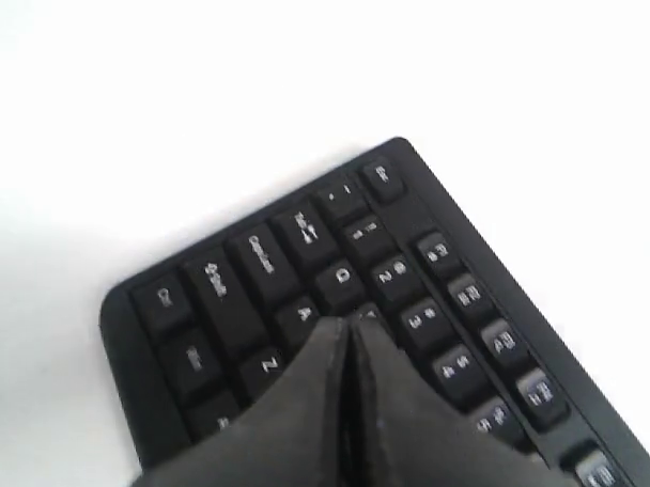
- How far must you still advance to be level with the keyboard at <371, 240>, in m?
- Looks like 0.082 meters.
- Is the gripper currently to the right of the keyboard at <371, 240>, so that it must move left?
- No
